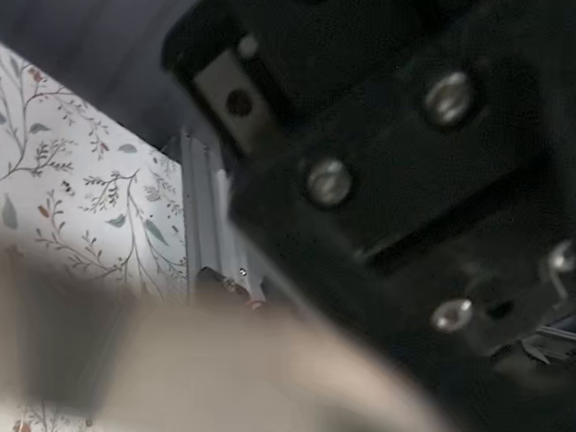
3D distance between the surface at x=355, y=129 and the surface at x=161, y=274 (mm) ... 405
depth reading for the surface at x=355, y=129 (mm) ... 98
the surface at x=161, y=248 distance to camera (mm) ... 500
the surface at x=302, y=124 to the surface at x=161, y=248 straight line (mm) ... 409
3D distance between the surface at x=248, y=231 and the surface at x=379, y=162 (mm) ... 24
